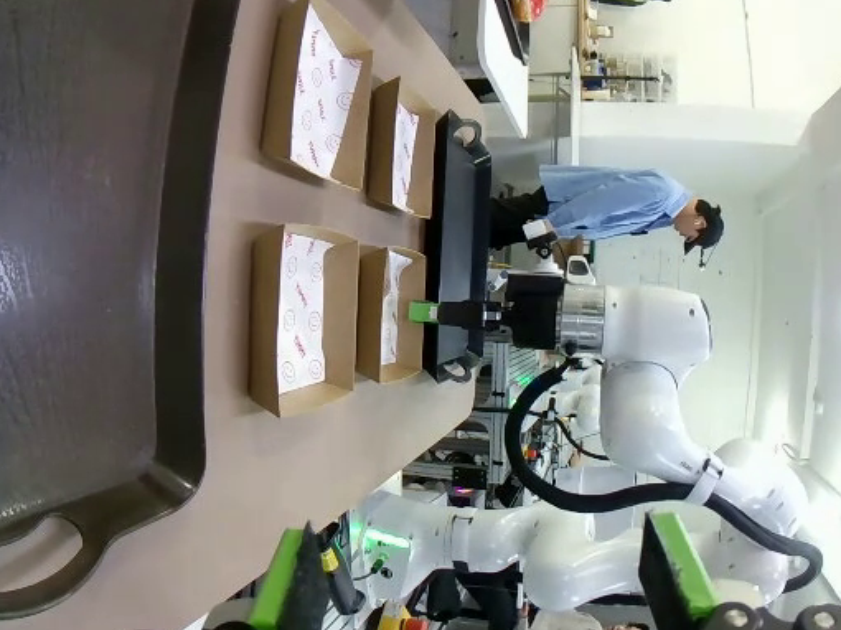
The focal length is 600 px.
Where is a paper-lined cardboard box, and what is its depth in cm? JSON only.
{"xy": [274, 381], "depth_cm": 42.3}
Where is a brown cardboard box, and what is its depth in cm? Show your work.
Location: (340, 258)
Opposite edges: (301, 413), (306, 227)
Span in pixels = √((306 - 301)² + (413 - 227)²) = 186 px
Actual span ≈ 15.8 cm
Distance from the camera = focal length · actual span / span in pixels = 600 · 15.8 / 186 = 51.0 cm
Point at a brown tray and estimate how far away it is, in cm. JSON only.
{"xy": [106, 23], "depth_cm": 24.4}
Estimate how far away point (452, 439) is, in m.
2.62
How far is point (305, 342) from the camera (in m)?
0.51
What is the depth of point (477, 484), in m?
2.59
